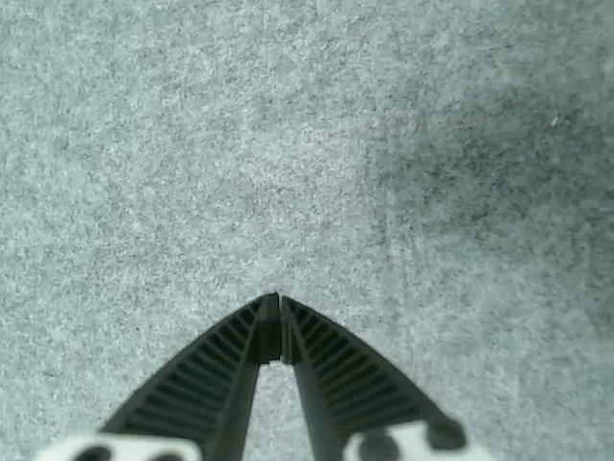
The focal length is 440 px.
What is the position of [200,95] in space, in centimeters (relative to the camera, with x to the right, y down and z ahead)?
(-5.0, -6.3, 20.4)

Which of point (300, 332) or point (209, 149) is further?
point (209, 149)

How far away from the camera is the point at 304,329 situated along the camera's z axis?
11.6 cm

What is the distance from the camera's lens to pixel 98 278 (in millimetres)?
229

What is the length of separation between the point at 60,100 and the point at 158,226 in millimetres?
80

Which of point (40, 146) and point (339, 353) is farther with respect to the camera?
point (40, 146)

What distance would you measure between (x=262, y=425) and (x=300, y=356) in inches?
4.97

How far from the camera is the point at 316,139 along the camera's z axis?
199 millimetres

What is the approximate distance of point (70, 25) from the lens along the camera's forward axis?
20.8 cm

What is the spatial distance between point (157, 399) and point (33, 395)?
21.2 cm

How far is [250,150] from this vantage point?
20.5cm

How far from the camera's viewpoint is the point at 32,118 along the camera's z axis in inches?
8.76

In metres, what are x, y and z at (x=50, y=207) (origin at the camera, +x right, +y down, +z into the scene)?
(-0.135, -0.012, 0.229)

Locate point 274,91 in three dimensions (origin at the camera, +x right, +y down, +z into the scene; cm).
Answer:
(-1.5, -6.3, 19.7)

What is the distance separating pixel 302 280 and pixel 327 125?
0.073m

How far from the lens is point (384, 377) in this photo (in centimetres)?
9.5

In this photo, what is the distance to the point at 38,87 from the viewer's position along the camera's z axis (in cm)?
21.9

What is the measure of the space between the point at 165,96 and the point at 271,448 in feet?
0.579

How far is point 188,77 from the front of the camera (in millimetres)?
203

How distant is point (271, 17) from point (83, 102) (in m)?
0.103

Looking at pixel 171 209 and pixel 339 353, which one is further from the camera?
pixel 171 209
